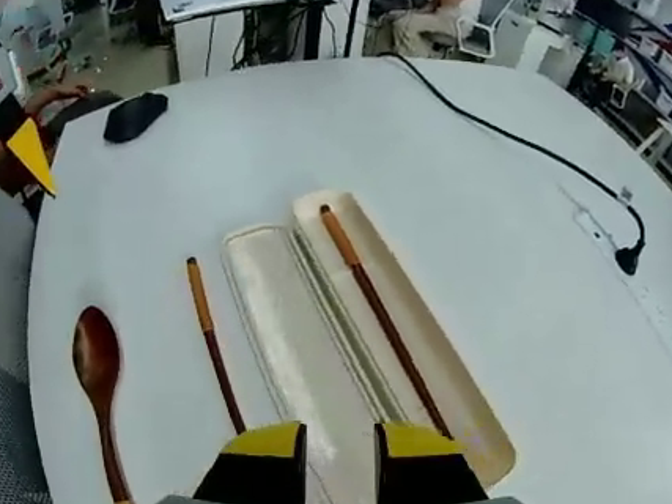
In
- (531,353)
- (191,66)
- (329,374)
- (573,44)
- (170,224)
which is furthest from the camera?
(573,44)

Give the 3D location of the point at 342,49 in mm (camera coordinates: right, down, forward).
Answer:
(42, -1278, 1818)

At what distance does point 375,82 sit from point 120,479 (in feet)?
1.84

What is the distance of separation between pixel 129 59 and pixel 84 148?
3.29m

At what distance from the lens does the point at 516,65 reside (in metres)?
2.51

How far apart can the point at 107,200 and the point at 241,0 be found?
1.252ft

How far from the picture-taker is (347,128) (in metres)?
0.37

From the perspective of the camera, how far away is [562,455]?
0.17 metres

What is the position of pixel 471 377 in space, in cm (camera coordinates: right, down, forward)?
(8.3, 7.5, 18.1)

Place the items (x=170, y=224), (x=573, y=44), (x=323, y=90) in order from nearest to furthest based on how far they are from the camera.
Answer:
(x=170, y=224) → (x=323, y=90) → (x=573, y=44)

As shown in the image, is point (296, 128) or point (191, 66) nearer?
point (296, 128)

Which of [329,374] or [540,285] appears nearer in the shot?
[329,374]

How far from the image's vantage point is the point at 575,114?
62.6 centimetres

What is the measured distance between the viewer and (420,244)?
0.893 feet

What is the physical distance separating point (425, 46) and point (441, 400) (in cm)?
234.6

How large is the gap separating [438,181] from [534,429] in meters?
0.25

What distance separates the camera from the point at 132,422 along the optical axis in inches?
6.22

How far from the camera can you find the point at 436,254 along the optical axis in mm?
269

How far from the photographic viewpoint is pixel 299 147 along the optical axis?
0.34m

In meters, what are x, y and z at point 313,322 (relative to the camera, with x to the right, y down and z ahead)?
(-0.015, 0.046, 0.217)

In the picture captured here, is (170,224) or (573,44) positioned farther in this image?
(573,44)

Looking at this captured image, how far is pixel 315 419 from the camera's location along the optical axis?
17.8 centimetres

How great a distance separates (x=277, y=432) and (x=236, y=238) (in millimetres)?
184
